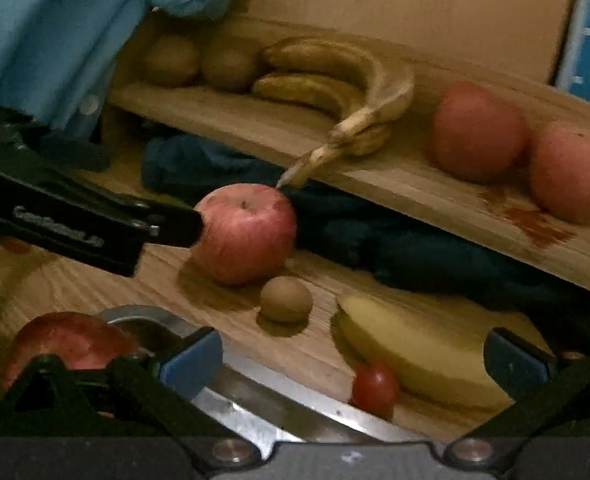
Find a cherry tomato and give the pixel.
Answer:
(375, 388)

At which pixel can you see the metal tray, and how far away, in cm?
[249,401], 18.2 cm

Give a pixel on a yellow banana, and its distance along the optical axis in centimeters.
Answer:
(420, 359), 18.3 centimeters

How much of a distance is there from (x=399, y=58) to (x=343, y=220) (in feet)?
0.40

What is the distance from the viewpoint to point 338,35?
0.966ft

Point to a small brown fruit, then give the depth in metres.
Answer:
(285, 300), 0.223 metres

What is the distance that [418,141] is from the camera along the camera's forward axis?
0.924ft

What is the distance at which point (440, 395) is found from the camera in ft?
0.59

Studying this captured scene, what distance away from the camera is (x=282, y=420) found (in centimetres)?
17.5

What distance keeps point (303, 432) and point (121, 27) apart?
359 mm

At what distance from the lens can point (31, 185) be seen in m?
0.12

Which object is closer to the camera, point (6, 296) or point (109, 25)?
point (6, 296)

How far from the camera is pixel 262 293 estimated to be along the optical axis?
23.1cm

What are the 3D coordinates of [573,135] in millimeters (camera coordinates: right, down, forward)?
(165, -63, 199)

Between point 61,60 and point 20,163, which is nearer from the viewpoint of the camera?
point 20,163

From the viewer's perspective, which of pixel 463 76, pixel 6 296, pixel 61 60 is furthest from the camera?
pixel 61 60

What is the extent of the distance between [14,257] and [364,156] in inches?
10.33

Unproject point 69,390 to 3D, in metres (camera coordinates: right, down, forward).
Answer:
(-0.046, 0.030, 0.070)

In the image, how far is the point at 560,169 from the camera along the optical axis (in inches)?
7.89

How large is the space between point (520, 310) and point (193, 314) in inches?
8.20

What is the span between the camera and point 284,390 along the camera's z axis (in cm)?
18.1
